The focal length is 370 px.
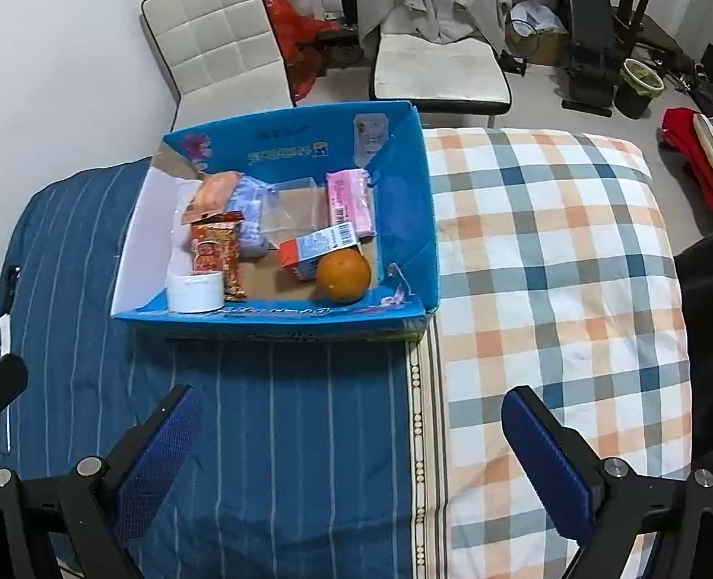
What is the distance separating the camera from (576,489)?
6.1 centimetres

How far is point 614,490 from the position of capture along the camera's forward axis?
0.177ft

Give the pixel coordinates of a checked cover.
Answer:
(550, 261)

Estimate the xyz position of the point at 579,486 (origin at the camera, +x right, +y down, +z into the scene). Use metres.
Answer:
(0.049, 0.043, 0.060)

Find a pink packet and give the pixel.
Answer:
(349, 202)

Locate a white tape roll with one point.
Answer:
(195, 291)

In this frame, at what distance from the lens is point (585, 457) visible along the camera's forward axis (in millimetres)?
67

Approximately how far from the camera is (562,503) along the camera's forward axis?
0.066m

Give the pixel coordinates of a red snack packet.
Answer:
(218,255)

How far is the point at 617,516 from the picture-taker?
0.047 meters

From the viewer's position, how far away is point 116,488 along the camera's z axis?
0.189ft

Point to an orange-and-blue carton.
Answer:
(316, 250)

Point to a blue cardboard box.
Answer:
(422, 202)

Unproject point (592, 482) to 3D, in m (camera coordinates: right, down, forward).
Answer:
(0.051, 0.042, 0.059)

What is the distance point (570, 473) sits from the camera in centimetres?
6.5

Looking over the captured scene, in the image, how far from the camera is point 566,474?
66 millimetres
